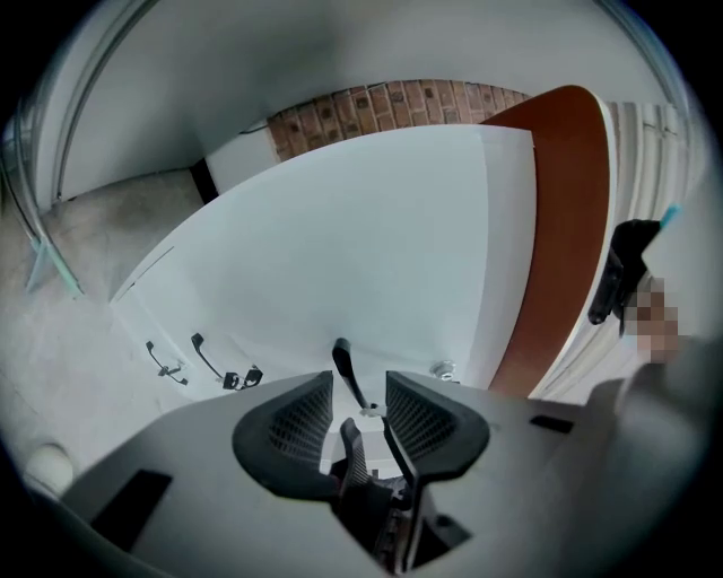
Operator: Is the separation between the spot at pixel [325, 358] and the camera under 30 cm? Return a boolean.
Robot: true
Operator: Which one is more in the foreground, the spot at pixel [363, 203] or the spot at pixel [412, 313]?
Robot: spot at pixel [363, 203]
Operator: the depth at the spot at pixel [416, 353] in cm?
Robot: 11.3
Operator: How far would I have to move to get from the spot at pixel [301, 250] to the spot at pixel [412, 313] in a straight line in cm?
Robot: 7.1
